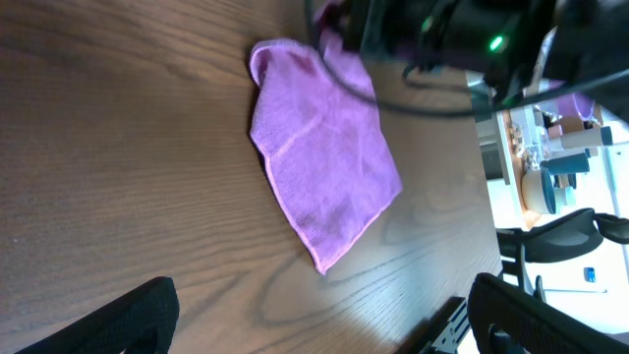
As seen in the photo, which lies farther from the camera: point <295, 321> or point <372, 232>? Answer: Point <372, 232> is further.
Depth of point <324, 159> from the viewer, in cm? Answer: About 40.3 cm.
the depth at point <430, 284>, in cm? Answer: 56.8 cm.
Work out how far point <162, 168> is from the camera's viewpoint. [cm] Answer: About 25.7 cm from the camera.
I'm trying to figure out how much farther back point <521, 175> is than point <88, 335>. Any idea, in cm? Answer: Roughly 120.6 cm farther from the camera.
